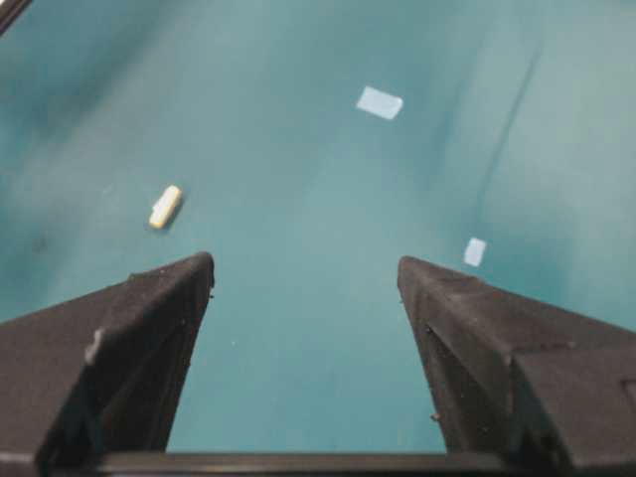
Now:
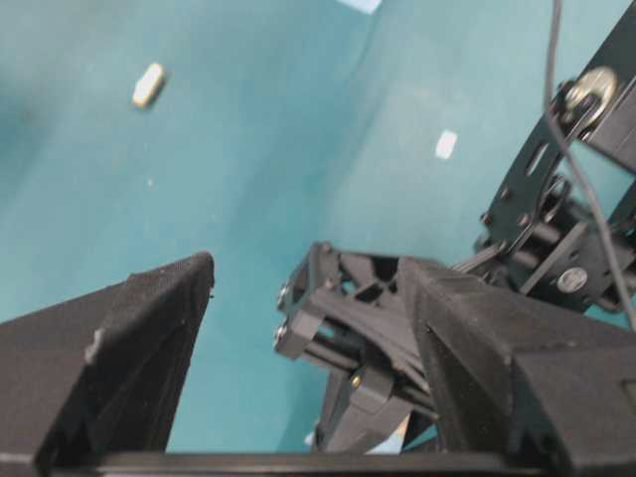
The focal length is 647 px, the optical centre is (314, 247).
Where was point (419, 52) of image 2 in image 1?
[441, 158]
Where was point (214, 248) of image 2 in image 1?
[232, 374]
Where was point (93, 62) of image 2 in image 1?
[111, 184]
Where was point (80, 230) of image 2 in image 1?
hidden
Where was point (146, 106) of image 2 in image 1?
[163, 227]
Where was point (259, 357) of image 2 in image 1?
out of view
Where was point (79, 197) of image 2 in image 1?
hidden
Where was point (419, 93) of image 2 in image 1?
[442, 200]
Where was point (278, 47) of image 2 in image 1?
[297, 160]
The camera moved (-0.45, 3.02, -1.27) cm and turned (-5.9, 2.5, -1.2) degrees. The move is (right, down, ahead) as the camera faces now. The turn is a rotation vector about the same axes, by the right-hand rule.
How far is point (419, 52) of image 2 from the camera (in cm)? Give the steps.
In image 1: (441, 158)
Lens distortion: small
Corrected for the turn = (441, 158) rotated by (5.9, -2.5, 1.2) degrees = (417, 92)
Parallax in y = 92 - 52 = 40 px
Pixels from centre = 92 - 247 = -155 px
Depth = (focal length * move down - pixels from centre * move ahead) / parallax = (647 * 3.02 - (-155) * (-1.27)) / 40 = (1953.94 - 196.85) / 40 = 1757.09 / 40 = 43.9 cm
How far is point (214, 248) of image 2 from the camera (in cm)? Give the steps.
In image 1: (232, 374)
Lens distortion: small
Corrected for the turn = (232, 374) rotated by (5.9, -2.5, 1.2) degrees = (203, 305)
Parallax in y = 305 - 248 = 57 px
Pixels from centre = 305 - 247 = 58 px
Depth = (focal length * move down - pixels from centre * move ahead) / parallax = (647 * 3.02 - 58 * (-1.27)) / 57 = (1953.94 - (-73.66)) / 57 = 2027.6 / 57 = 35.6 cm
